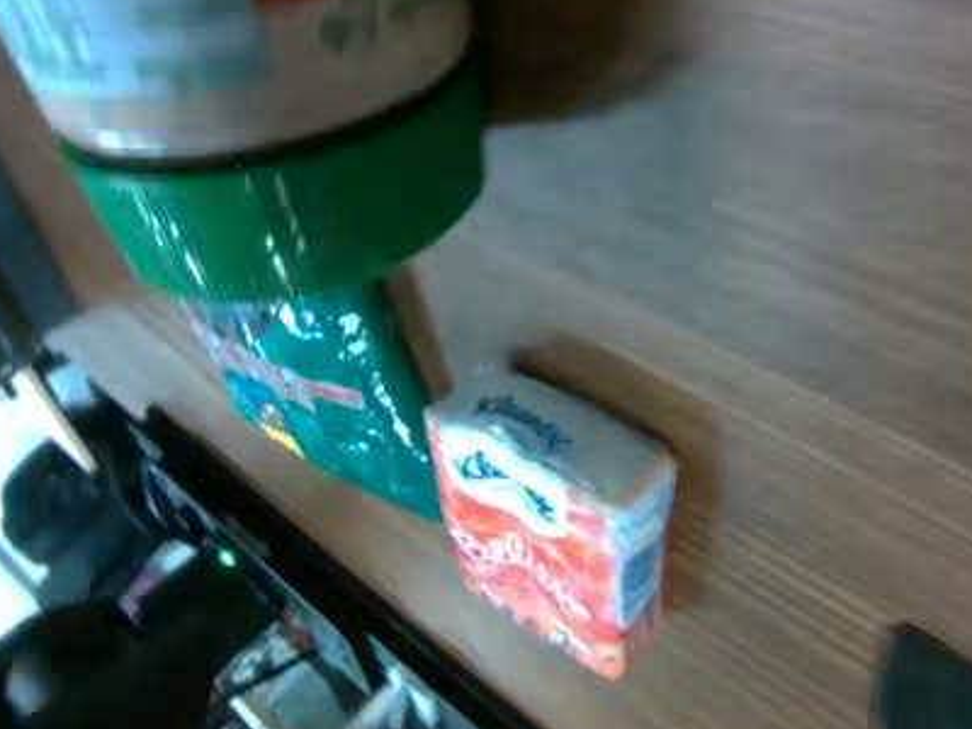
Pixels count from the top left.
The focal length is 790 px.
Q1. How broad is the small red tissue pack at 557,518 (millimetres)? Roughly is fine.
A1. Around 64 mm

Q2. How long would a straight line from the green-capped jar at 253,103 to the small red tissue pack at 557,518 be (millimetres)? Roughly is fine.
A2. Around 106 mm

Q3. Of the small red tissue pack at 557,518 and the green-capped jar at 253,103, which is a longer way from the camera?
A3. The small red tissue pack

